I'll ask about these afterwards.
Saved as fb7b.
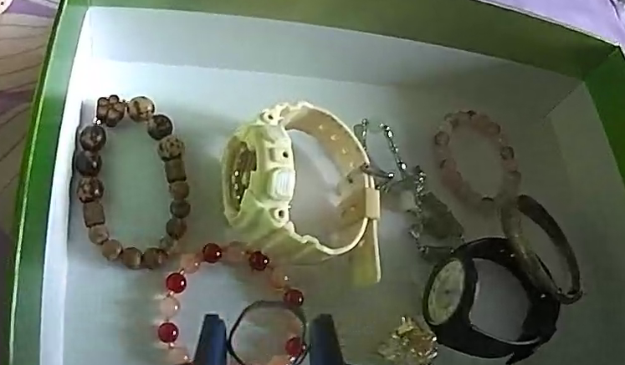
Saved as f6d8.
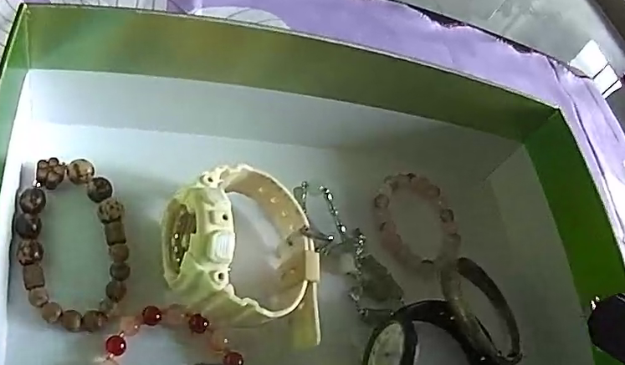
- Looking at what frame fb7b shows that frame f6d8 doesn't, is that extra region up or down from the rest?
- Down.
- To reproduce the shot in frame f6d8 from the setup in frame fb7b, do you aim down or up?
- Up.
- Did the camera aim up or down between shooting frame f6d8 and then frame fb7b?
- Down.
